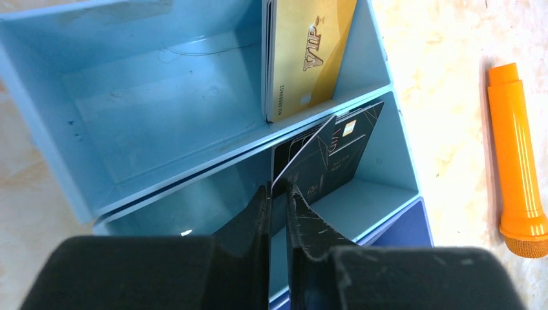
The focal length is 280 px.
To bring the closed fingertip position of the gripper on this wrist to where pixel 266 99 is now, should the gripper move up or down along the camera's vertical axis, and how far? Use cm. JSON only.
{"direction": "up", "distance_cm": 5.6}

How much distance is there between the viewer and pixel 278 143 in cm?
13.9

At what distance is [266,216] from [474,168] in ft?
1.092

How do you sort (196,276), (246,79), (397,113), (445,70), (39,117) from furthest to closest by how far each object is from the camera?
(445,70), (246,79), (397,113), (39,117), (196,276)

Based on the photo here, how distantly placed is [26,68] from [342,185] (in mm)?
184

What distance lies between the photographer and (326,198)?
0.650 feet

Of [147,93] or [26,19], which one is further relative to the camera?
[147,93]

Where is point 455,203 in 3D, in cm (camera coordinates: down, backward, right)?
(5.6, -32.0, 20.5)

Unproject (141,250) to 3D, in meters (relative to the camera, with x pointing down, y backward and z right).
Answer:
(0.011, -0.033, -0.016)

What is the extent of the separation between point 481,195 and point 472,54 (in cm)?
16.9

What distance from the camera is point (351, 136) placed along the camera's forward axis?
17.5 centimetres

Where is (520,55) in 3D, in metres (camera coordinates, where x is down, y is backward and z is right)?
(-0.131, -0.361, 0.316)

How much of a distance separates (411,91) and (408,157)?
131mm

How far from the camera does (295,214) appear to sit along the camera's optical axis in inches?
3.95

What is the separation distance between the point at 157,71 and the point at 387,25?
20.8 centimetres

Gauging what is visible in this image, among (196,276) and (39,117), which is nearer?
(196,276)

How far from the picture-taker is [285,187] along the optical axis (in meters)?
0.151

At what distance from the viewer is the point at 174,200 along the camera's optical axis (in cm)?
18.4

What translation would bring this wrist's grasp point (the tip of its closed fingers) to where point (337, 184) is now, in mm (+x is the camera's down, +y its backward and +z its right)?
(2, -54, 43)

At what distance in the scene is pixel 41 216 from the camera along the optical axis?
15.5cm

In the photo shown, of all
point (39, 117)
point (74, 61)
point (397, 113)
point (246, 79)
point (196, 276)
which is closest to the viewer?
point (196, 276)

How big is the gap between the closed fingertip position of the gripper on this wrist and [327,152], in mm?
41

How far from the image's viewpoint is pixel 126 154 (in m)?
0.169

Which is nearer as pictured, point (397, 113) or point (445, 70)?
point (397, 113)

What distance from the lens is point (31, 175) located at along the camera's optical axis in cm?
15.2

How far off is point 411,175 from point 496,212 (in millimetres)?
273

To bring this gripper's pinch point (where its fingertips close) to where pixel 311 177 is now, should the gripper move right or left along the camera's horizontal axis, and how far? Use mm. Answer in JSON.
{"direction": "right", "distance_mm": 20}
